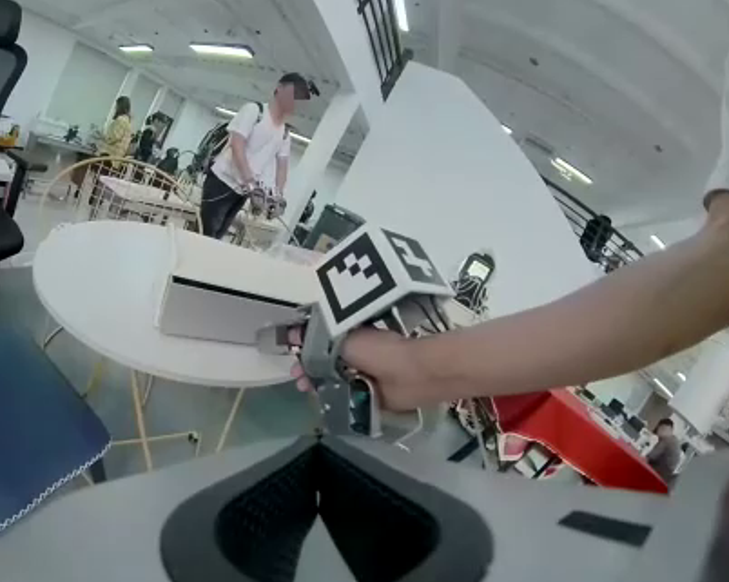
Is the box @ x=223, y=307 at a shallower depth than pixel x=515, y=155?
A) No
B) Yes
B
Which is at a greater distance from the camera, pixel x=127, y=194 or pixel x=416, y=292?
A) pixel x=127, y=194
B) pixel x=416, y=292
A
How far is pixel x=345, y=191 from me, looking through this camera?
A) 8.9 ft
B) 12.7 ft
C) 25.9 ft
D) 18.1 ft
B
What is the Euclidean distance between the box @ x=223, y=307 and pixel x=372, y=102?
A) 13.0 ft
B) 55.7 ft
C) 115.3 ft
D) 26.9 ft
A
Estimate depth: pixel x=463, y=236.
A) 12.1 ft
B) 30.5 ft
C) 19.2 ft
A
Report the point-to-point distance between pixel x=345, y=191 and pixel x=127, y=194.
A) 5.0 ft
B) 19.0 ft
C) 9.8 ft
C
